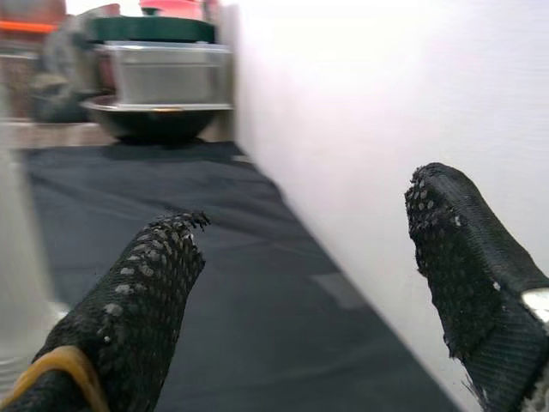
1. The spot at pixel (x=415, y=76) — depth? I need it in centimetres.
Somewhere near 28.7 cm.
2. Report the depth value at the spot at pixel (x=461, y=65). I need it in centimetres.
It's about 24.7 cm away.
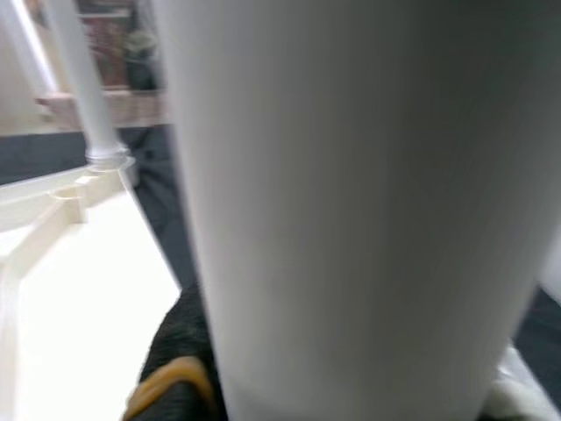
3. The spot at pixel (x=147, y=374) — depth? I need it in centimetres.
Somewhere near 6.5 cm.
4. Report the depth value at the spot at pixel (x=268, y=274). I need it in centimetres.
It's about 5.3 cm away.
